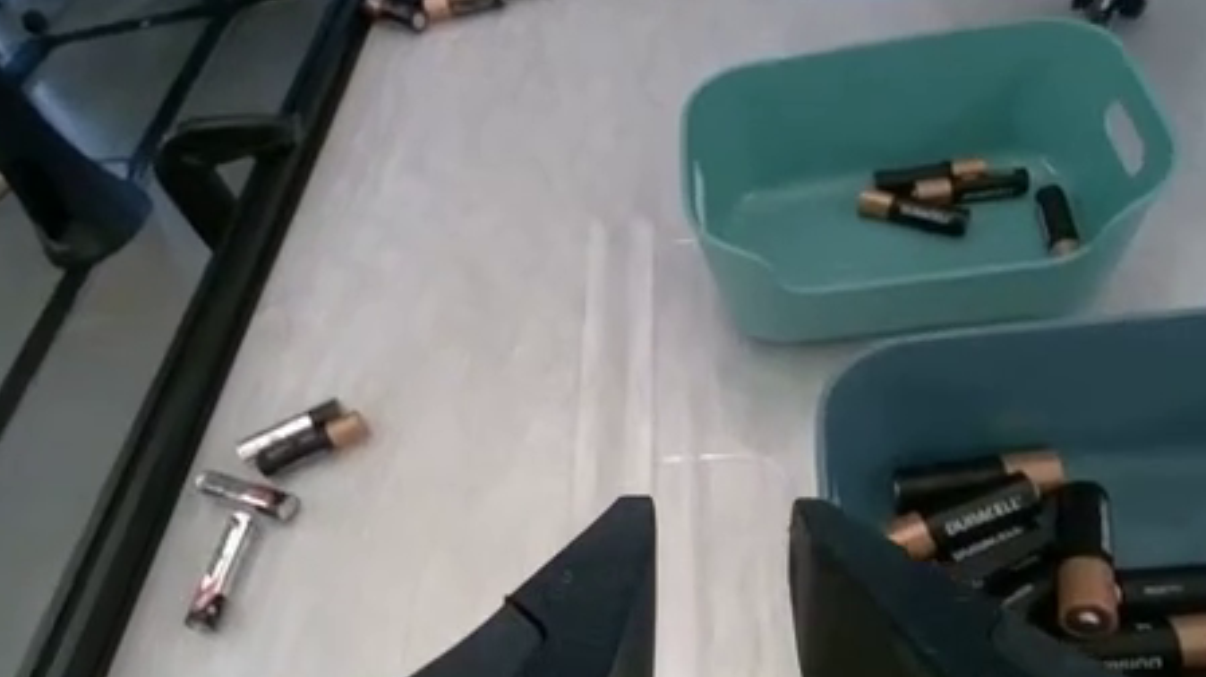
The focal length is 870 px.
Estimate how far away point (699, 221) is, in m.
0.310
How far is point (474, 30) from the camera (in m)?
0.516
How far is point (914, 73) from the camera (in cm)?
33.4
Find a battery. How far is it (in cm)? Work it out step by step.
Pixel: (235, 549)
Edges: (197, 630), (247, 514)
Apparent span = sqrt((247 - 197)^2 + (630 - 514)^2) = 126 px
Actual span ≈ 4.5 cm
Depth = focal length * actual span / apparent span = 870 * 4.5 / 126 = 31.1 cm
